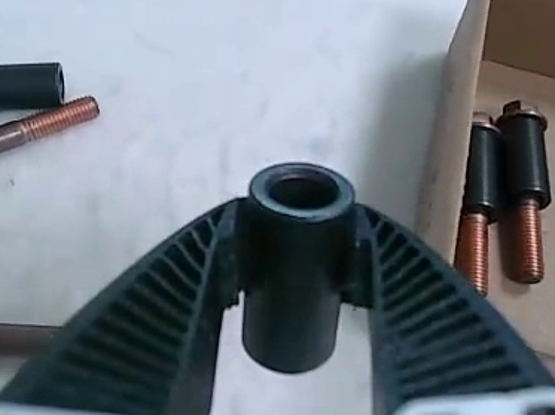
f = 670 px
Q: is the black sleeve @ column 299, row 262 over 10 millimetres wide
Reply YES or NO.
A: YES
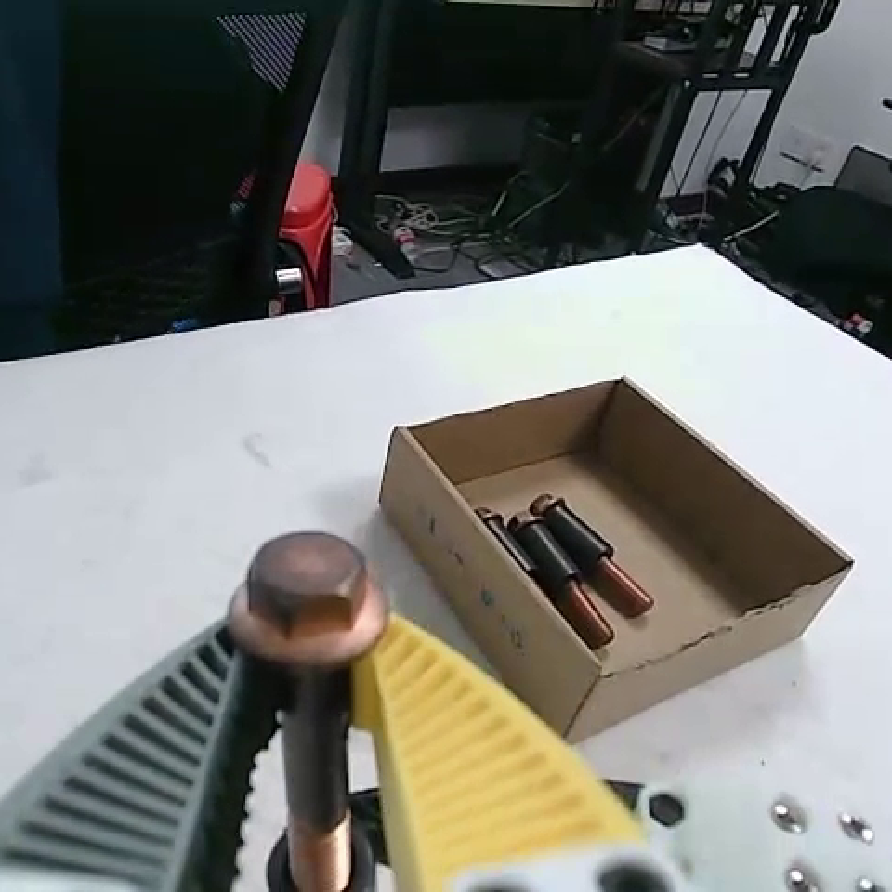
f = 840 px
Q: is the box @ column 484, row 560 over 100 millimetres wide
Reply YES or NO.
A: YES
